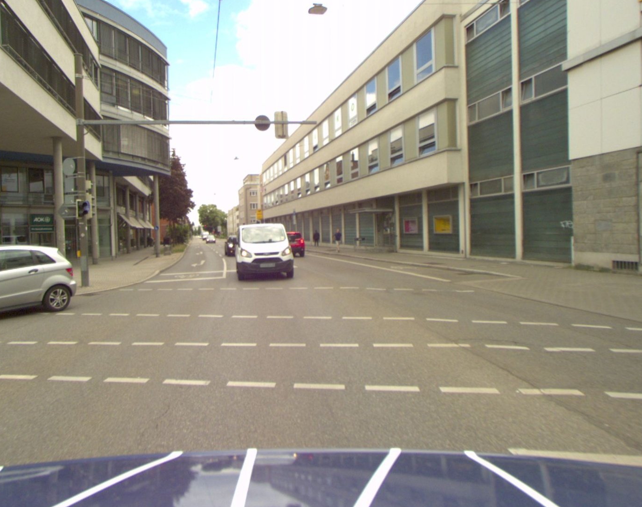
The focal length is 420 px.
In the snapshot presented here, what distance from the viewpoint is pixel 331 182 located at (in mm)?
38230

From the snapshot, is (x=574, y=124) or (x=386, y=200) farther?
(x=386, y=200)

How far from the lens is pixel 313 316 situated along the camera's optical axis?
8.78m

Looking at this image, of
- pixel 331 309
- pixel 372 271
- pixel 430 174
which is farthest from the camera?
pixel 430 174

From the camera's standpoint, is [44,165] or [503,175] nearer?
[503,175]

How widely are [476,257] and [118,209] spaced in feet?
91.6

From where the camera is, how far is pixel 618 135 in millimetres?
13393

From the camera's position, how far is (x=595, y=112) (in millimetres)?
13973

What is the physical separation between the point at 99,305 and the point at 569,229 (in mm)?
15648

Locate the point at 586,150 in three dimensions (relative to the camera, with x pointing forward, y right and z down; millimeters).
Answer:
(14360, 7900, -3174)

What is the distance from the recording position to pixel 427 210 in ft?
81.6

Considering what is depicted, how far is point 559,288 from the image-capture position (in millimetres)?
12284

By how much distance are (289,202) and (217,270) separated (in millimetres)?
35285

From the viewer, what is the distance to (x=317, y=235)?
138ft

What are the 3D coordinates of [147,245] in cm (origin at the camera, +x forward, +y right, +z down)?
(5552, -2416, -108)

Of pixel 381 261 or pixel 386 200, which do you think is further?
pixel 386 200

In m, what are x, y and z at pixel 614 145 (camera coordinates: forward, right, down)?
(13.52, 8.15, -3.09)

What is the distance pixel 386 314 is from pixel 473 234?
1402 centimetres

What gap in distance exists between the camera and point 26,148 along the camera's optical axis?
68.9ft

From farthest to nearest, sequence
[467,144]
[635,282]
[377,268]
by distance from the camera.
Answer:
1. [467,144]
2. [377,268]
3. [635,282]

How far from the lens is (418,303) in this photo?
10.4m

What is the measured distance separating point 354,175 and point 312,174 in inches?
418

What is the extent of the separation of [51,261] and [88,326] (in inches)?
86.5
